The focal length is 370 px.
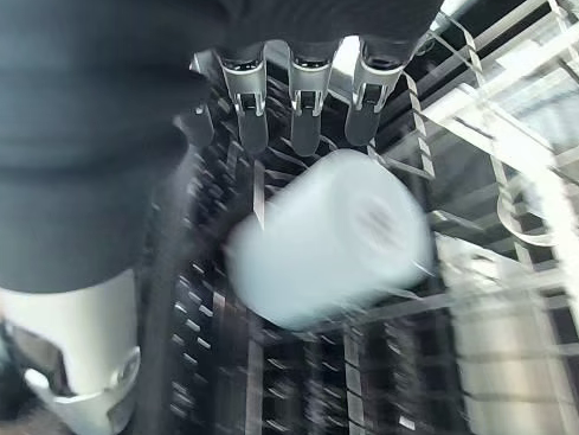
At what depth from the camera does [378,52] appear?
114 mm

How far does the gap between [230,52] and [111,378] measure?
0.09 m

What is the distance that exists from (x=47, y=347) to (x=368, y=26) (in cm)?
8.7

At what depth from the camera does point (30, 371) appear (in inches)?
2.70

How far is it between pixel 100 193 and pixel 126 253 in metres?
0.01

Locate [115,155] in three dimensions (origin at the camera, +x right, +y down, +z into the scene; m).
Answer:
(-0.024, -0.009, 0.051)

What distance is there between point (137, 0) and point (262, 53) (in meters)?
0.09

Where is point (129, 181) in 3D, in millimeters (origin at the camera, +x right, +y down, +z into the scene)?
(-24, -5, 56)

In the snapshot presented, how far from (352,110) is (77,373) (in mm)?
133

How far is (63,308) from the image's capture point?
0.199 feet

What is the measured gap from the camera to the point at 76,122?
0.147ft

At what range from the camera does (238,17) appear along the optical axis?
6.3cm

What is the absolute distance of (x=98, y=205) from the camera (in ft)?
0.18

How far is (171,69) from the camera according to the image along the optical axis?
0.05 metres

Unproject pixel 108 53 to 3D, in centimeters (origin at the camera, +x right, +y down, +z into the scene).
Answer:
(-2.2, -2.0, 4.4)

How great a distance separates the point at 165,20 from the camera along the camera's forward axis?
0.05 meters

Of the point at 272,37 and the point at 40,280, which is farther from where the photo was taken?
the point at 272,37

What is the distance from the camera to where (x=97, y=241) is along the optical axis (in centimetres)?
5.7

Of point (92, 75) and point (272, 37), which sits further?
point (272, 37)

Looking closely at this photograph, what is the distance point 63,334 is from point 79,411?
0.99 inches
